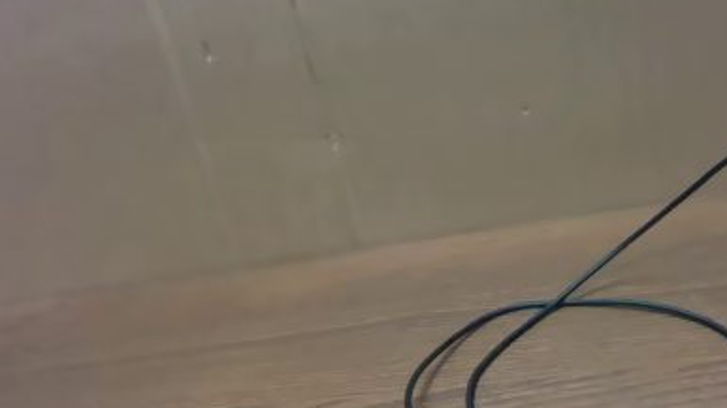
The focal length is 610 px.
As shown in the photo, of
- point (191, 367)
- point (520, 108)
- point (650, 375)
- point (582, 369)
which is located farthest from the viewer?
point (520, 108)

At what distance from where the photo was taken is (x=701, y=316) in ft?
1.294

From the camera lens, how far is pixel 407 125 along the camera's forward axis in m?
0.611

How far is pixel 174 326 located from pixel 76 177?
223mm

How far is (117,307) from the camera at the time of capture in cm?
68.2

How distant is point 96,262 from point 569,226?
53.5 centimetres

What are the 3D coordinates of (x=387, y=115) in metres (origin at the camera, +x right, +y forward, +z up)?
(0.025, 0.613, 0.086)

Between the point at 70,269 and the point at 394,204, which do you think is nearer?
the point at 394,204

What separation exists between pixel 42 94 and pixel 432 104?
407mm

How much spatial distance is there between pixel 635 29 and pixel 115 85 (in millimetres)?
510

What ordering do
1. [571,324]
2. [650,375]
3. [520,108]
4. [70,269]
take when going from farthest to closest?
[70,269], [520,108], [571,324], [650,375]

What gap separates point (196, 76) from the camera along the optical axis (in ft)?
2.101

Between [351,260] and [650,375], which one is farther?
[351,260]

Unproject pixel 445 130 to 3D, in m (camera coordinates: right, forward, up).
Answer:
(0.082, 0.605, 0.072)

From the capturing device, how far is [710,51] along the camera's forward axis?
529mm

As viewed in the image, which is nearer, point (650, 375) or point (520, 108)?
point (650, 375)

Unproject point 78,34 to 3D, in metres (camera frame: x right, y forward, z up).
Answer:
(-0.278, 0.651, 0.166)

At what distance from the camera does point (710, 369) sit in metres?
0.348

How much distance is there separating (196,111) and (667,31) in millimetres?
460

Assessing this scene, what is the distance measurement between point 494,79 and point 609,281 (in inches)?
8.72

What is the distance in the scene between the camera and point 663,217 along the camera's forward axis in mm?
538

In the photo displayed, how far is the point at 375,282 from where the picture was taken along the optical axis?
0.576 meters

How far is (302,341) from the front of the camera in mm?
513
